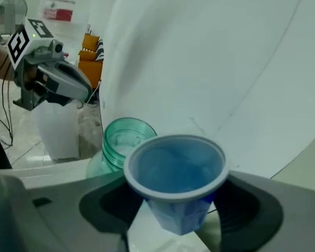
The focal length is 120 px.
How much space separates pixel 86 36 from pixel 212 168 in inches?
100.99

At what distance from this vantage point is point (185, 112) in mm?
217

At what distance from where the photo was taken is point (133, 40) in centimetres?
44.3

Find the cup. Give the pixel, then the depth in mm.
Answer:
(175, 174), 111 mm

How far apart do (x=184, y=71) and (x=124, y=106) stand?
0.402m

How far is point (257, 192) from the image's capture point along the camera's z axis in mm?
44

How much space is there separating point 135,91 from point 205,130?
0.320 m

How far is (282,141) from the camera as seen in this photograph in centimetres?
8.6

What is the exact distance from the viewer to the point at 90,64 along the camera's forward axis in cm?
134.1

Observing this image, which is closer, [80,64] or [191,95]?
[191,95]

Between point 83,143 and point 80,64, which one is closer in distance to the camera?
point 83,143

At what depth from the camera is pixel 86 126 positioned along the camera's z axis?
1208 millimetres

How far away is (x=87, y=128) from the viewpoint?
119.9 cm

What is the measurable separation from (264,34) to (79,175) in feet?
1.534

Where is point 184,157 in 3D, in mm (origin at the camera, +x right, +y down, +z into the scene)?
(24, 29, 104)

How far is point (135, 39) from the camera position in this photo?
0.429 metres

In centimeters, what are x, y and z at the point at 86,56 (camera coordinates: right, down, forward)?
(-98.9, -88.3, 129.7)

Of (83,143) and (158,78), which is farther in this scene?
(83,143)
